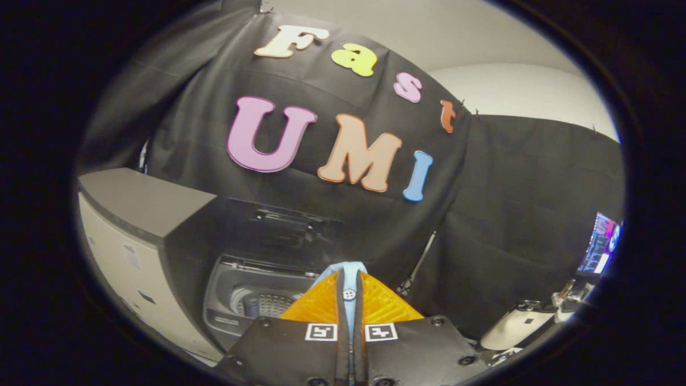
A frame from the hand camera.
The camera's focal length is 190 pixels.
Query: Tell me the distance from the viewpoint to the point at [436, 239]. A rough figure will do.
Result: Looking through the camera, the point at [436, 239] is about 105 cm away.
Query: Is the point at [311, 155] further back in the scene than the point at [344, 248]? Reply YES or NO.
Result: NO
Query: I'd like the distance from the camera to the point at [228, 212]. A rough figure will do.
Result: Measured from the camera, the point at [228, 212] is 45 cm away.
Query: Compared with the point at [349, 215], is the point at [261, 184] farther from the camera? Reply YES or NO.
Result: NO
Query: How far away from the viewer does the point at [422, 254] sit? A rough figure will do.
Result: In this image, the depth of the point at [422, 254] is roughly 103 cm.
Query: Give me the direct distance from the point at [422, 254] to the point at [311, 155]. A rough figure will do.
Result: The distance from the point at [422, 254] to the point at [311, 155] is 92 cm.
